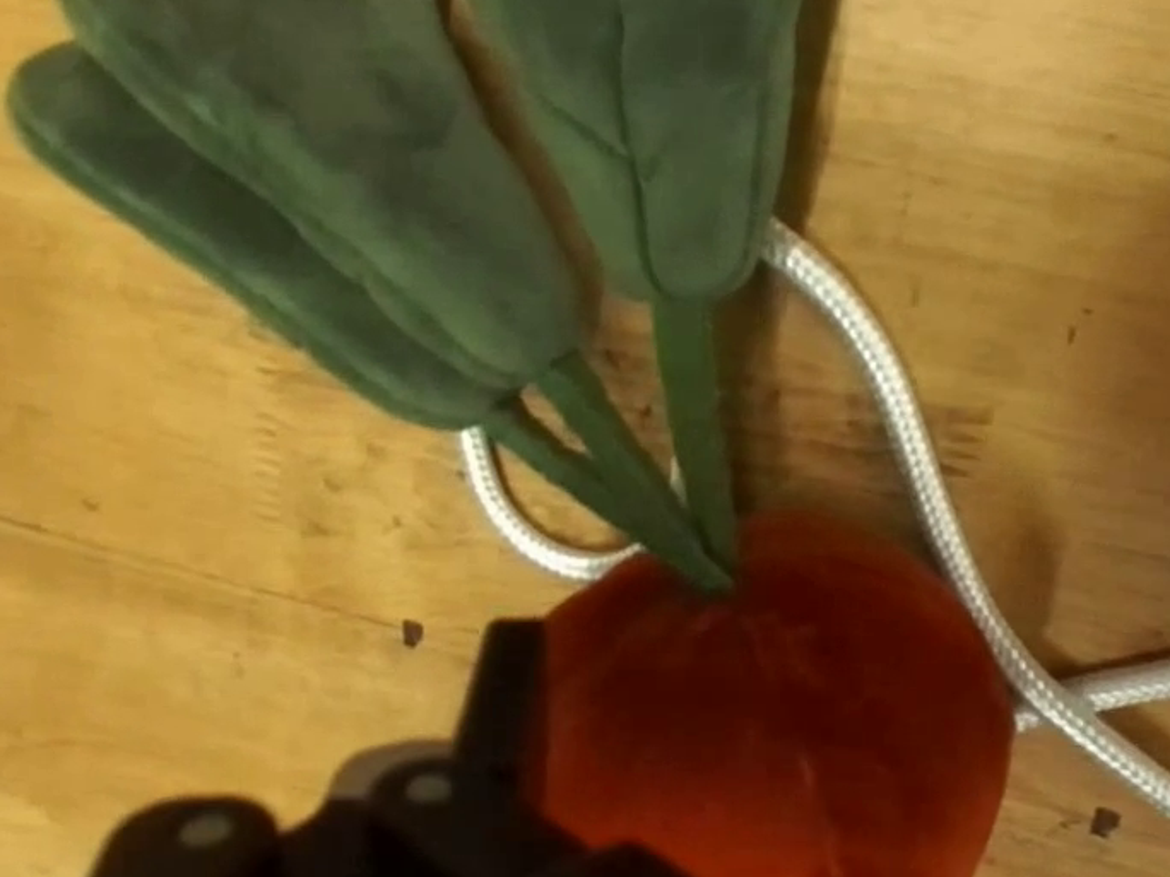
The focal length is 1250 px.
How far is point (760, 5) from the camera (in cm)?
16.3
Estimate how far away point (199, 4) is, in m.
0.153
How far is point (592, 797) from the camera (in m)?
0.165
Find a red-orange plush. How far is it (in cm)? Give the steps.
Position in the image: (775, 735)
Endpoints: (561, 605), (993, 819)
Size in pixels = sqrt((993 - 561)^2 + (819 - 605)^2) = 482 px
Actual size: about 6.9 cm
Distance = focal length * actual size / size in pixels = 1250 * 6.9 / 482 = 17.9 cm
